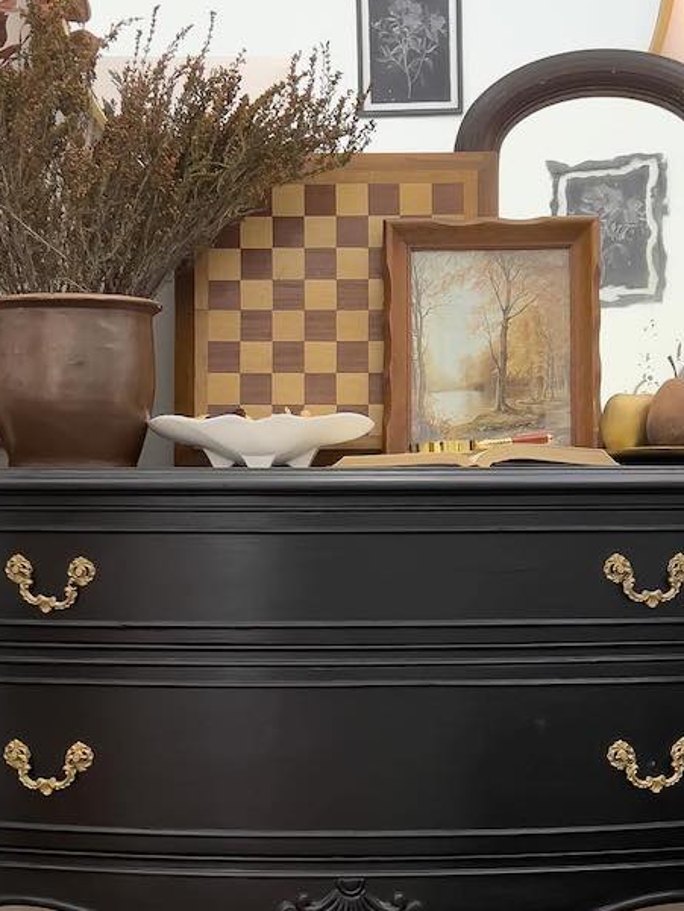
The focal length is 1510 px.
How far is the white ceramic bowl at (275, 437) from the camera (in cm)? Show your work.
Edges: (149, 430), (375, 427)
Real size ≈ 23.0 cm
Apparent size = √((375 − 149)² + (430 − 427)²) = 226 px
Distance = focal length × real size / apparent size = 1510 × 23.0 / 226 = 153.7 cm
